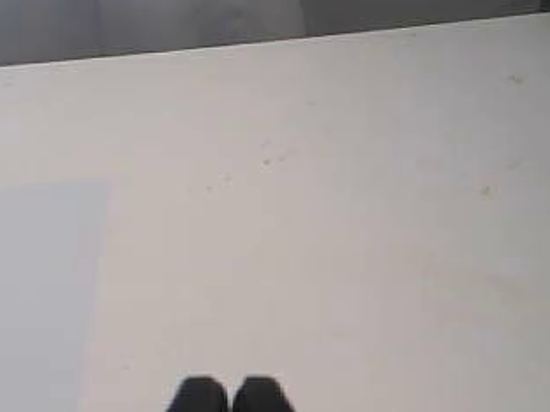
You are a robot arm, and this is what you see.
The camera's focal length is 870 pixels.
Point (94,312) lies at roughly 16 inches from the camera.
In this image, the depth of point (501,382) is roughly 14 inches.
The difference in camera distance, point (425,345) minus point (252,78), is -9 inches.
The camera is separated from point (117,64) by 26 inches.
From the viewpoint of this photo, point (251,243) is 18 inches away.
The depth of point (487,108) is 22 inches.
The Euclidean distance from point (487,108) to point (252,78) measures 6 inches.
